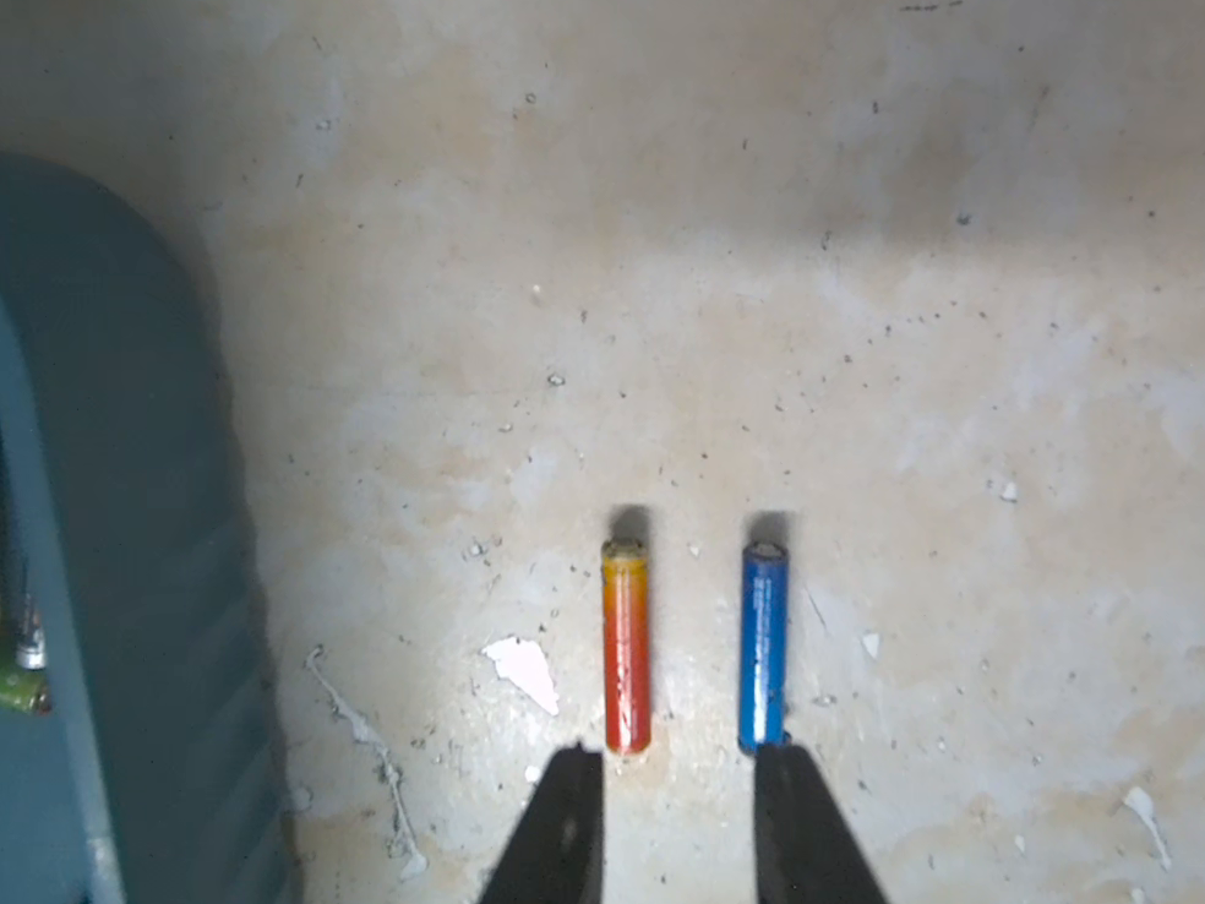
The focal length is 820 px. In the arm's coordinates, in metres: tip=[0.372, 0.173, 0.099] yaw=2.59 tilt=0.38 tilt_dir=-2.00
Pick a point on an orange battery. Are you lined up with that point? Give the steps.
Orange battery: at (621, 559)
Where the gripper would land: (661, 540)
Gap right in the picture ≈ -0.008 m
Gap up in the picture ≈ -0.002 m
Picture right, in the arm's axes = (cos(yaw), sin(yaw)) = (cos(2.59), sin(2.59)) = (-0.852, 0.524)
Picture up, in the arm's axes = (-sin(yaw), cos(yaw)) = (-0.524, -0.852)
Move = gap right * picture right + gap up * picture up = -0.008 * (-0.852, 0.524) + (-0.002) * (-0.524, -0.852) = (0.008, -0.002) m
Target = tip + move = (0.372, 0.173) + (0.008, -0.002) = (0.380, 0.171) m
Distance to move = sqrt(0.008^2 + (-0.002)^2) = 0.008 m
Lined up (within 0.02 m)? 0.008 < 0.02, so yes
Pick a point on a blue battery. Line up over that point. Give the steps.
Blue battery: at (759, 564)
Where the gripper would land: (661, 540)
Gap right in the picture ≈ 0.021 m
Gap up in the picture ≈ -0.001 m
Picture right, in the arm's axes = (cos(yaw), sin(yaw)) = (cos(2.59), sin(2.59)) = (-0.852, 0.524)
Picture up, in the arm's axes = (-sin(yaw), cos(yaw)) = (-0.524, -0.852)
Move = gap right * picture right + gap up * picture up = 0.021 * (-0.852, 0.524) + (-0.001) * (-0.524, -0.852) = (-0.017, 0.012) m
Target = tip + move = (0.372, 0.173) + (-0.017, 0.012) = (0.355, 0.185) m
Distance to move = sqrt((-0.017)^2 + 0.012^2) = 0.021 m
Lined up before the move (within 0.02 m)? 0.021 >= 0.02, so no
